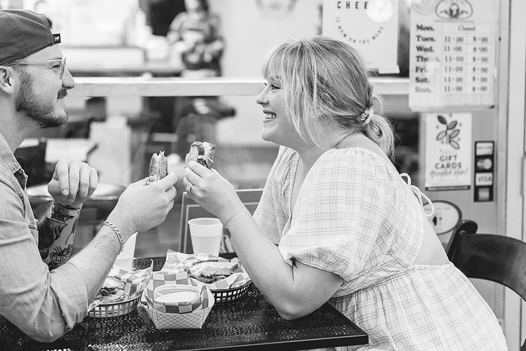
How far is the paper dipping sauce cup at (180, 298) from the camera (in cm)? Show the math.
Edges: (152, 301), (202, 301)
Physical span: about 11.2 cm
Apparent span = 202 - 152 = 50 px
Focal length: about 640 px
Depth = focal length * physical span / apparent span = 640 * 11.2 / 50 = 143.4 cm
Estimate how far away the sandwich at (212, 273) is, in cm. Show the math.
Edges: (186, 269), (237, 269)
Physical span: about 13.5 cm
Apparent span = 237 - 186 = 51 px
Depth = focal length * physical span / apparent span = 640 * 13.5 / 51 = 169.4 cm
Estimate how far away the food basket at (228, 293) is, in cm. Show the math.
Edges: (211, 292), (252, 282)
Physical span: about 10.5 cm
Apparent span = sqrt((252 - 211)^2 + (292 - 282)^2) = 42 px
Depth = focal length * physical span / apparent span = 640 * 10.5 / 42 = 160.0 cm
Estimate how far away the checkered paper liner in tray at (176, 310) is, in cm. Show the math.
Edges: (141, 299), (214, 299)
Physical span: about 16.2 cm
Apparent span = 214 - 141 = 73 px
Depth = focal length * physical span / apparent span = 640 * 16.2 / 73 = 142.0 cm
